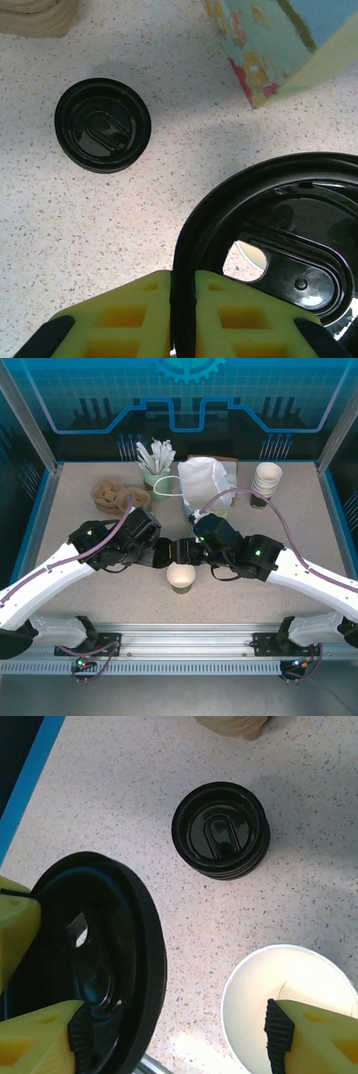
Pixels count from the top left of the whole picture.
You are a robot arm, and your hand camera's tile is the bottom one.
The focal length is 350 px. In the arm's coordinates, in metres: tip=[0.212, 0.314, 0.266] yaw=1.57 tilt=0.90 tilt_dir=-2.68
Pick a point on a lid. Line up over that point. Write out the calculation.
Lid: at (110, 956)
Going straight down, the gripper lands at: (320, 1006)
Gap right in the picture ~ -0.035 m
Gap up in the picture ~ 0.020 m
Picture right, in the arm's axes = (cos(yaw), sin(yaw)) = (cos(1.57), sin(1.57)) = (0.001, 1.000)
Picture up, in the arm's axes = (-sin(yaw), cos(yaw)) = (-1.000, 0.001)
Move = gap right * picture right + gap up * picture up = -0.035 * (0.001, 1.000) + 0.020 * (-1.000, 0.001) = (-0.020, -0.035) m
New position = tip + move = (0.212, 0.314) + (-0.020, -0.035) = (0.192, 0.279) m
Distance to move = sqrt((-0.020)**2 + (-0.035)**2) = 0.040 m
Already lined up (within 0.02 m)? 0.040 >= 0.02, so no
